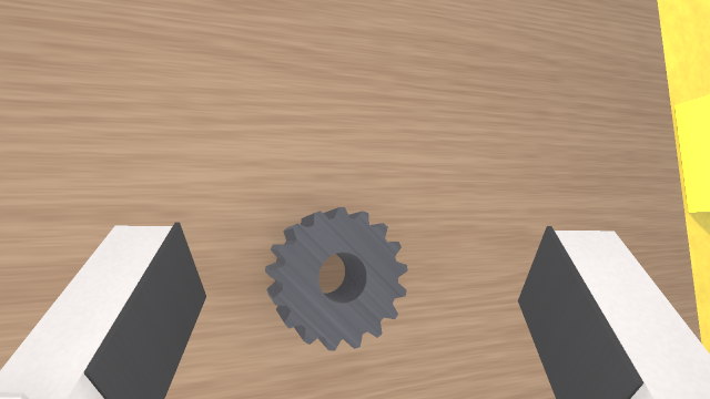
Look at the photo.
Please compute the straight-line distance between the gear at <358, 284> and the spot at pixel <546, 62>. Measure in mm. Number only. 128
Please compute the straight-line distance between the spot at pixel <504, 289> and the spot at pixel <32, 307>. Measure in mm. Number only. 150
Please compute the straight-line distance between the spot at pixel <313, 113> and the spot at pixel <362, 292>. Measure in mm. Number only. 63
